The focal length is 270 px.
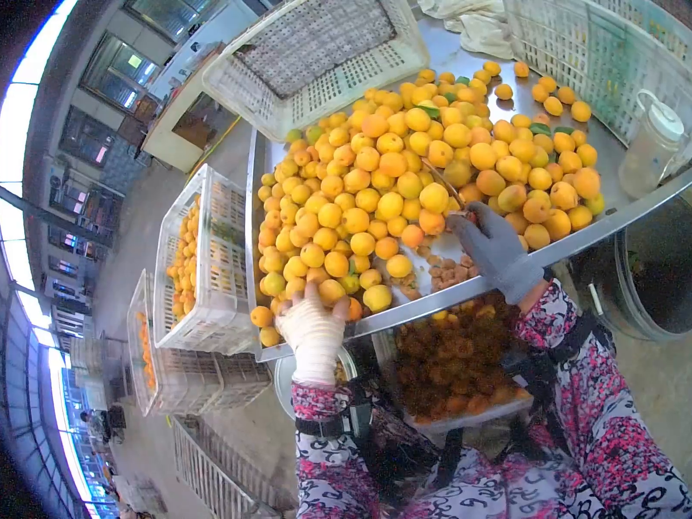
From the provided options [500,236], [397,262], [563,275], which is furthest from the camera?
[563,275]

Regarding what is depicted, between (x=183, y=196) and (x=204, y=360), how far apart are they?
1.861 feet

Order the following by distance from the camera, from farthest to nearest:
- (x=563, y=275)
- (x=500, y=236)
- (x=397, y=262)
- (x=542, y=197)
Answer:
(x=563, y=275)
(x=397, y=262)
(x=542, y=197)
(x=500, y=236)

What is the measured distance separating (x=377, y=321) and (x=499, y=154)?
12.94 inches

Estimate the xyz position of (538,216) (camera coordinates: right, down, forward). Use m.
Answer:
(0.268, -0.062, 0.297)

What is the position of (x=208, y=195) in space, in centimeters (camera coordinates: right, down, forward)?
(-40.0, -18.1, 67.8)

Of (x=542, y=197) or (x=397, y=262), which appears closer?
(x=542, y=197)

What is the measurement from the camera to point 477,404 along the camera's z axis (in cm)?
42.1

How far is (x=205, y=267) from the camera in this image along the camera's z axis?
0.562 meters

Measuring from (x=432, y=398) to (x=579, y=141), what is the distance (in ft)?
1.899

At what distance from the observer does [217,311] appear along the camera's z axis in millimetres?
573

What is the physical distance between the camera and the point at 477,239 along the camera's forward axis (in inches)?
9.55

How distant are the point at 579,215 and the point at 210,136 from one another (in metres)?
2.698

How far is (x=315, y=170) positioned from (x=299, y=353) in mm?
384

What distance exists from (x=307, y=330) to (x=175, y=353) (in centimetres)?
67.3

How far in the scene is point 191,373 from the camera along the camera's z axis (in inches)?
27.93

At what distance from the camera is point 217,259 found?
63.9cm

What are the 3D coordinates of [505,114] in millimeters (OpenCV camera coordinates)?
(330, -315, 427)

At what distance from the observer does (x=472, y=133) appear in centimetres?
36.2

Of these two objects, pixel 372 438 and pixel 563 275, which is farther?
pixel 563 275

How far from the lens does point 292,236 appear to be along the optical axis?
494 millimetres

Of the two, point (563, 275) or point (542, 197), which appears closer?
point (542, 197)

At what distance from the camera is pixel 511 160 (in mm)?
325
